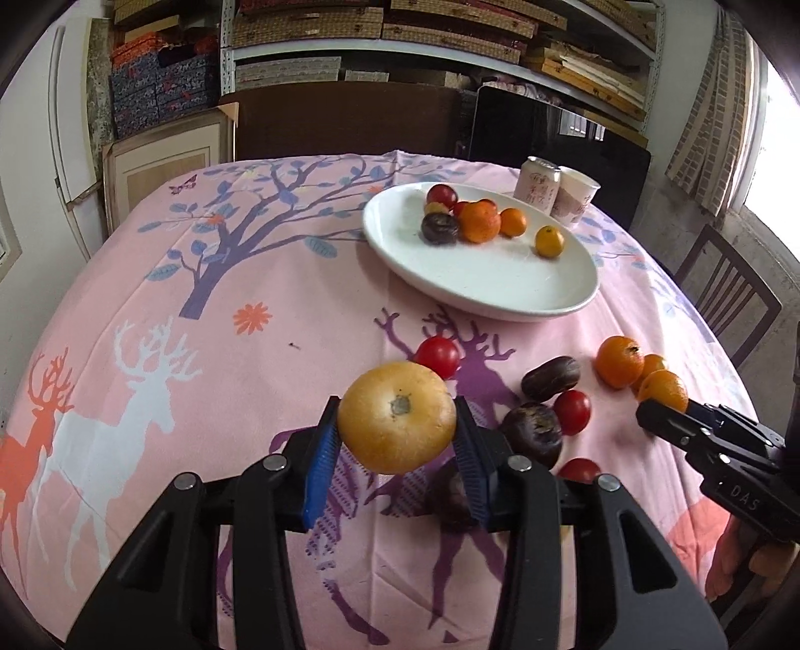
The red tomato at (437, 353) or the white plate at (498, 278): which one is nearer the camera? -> Of the white plate at (498, 278) and the red tomato at (437, 353), the one nearer the lens is the red tomato.
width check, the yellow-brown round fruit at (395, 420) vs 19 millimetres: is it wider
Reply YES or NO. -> YES
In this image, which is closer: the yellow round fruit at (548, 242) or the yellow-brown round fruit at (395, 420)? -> Looking at the yellow round fruit at (548, 242) and the yellow-brown round fruit at (395, 420), the camera sits closer to the yellow-brown round fruit.
